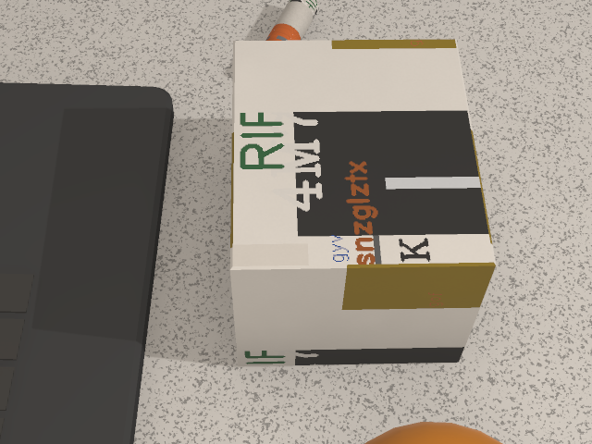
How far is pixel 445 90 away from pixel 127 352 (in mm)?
147

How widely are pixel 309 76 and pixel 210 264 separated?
0.088 m

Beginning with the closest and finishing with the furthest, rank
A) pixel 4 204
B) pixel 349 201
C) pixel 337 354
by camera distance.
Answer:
pixel 349 201
pixel 337 354
pixel 4 204

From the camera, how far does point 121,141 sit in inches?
15.03

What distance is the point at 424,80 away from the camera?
12.76 inches

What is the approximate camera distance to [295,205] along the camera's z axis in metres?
0.293

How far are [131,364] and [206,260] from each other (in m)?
0.057

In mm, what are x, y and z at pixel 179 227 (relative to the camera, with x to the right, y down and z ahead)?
(-47, 2, 373)

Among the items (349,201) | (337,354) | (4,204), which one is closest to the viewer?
(349,201)

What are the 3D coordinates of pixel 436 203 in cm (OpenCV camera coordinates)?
(4.5, -0.6, 29.4)

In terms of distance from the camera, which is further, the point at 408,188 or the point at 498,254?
the point at 498,254

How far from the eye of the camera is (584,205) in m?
0.382

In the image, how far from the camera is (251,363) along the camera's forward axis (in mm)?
337

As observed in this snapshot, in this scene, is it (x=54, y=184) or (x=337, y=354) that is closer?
(x=337, y=354)

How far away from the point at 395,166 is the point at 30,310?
0.475ft

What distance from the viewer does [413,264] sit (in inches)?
11.10

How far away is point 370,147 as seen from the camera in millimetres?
307

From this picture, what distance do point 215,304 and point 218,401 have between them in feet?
0.131

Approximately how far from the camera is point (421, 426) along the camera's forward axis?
270mm

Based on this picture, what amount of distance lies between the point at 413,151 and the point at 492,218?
8.6 centimetres

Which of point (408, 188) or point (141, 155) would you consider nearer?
point (408, 188)

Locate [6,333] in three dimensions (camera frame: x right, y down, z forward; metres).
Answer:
(-0.105, 0.040, 0.330)

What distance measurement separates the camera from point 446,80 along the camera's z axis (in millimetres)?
325
